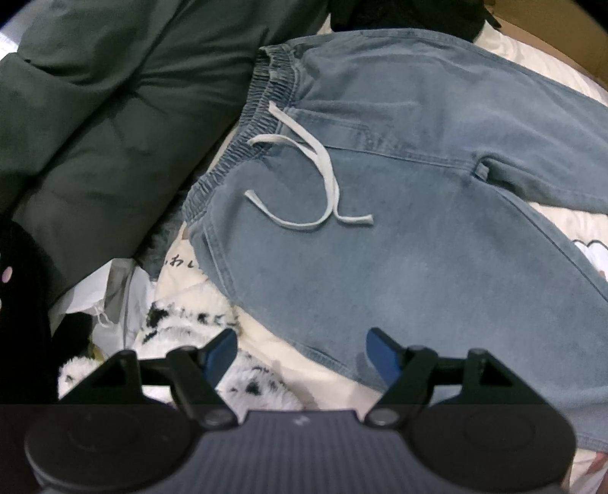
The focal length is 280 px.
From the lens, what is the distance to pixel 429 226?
26.7cm

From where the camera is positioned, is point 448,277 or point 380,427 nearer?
point 380,427

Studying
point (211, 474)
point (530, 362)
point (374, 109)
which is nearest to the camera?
point (211, 474)

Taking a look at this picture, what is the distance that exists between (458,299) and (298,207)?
0.199 m

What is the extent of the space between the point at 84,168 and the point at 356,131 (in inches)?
13.89

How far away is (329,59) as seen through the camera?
0.330 m

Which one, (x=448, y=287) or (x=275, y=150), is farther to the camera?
(x=275, y=150)

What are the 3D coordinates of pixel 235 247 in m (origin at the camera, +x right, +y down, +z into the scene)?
(-0.073, -0.024, 0.297)

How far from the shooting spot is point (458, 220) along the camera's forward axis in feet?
0.838

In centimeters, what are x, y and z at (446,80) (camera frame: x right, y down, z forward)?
(19.6, -25.9, 28.6)

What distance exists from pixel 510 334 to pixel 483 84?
343mm

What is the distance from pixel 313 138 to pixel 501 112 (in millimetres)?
265

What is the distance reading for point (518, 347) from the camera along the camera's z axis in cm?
21.2

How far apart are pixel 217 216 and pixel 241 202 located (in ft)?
0.103

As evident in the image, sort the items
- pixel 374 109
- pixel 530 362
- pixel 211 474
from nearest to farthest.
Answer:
pixel 211 474
pixel 530 362
pixel 374 109

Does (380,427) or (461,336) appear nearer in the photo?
(380,427)

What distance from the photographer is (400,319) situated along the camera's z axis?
0.257m

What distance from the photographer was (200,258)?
303 mm

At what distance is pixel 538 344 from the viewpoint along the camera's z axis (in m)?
0.205

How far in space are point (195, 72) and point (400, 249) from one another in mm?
356

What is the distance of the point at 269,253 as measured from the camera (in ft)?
0.962

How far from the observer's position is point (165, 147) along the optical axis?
1.089 ft

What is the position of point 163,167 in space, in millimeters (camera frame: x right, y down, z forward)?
(-198, -144, 346)
